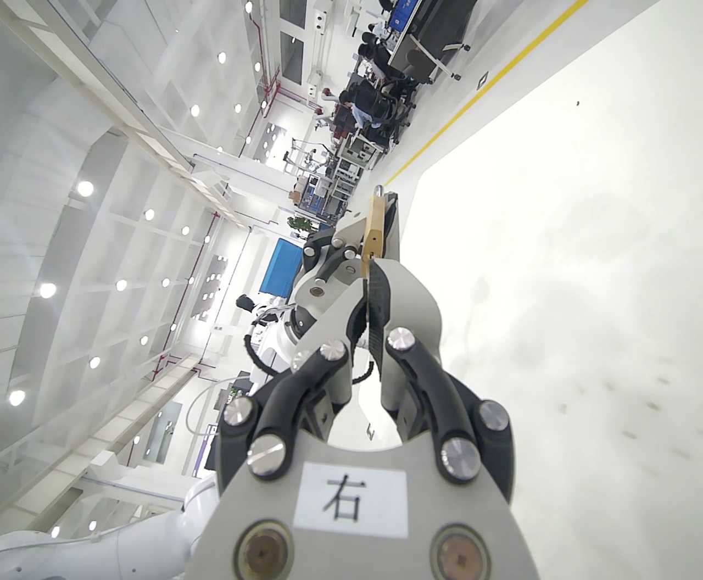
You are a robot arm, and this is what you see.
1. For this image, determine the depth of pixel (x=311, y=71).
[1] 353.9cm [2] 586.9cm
[2]
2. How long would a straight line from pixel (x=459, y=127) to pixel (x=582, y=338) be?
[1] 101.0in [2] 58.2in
[1]
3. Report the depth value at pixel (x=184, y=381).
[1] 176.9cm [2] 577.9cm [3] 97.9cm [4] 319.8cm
[2]
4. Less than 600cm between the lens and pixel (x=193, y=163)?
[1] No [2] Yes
[2]
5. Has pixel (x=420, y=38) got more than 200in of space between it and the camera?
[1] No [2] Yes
[1]
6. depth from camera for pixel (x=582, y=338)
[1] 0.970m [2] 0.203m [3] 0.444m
[2]
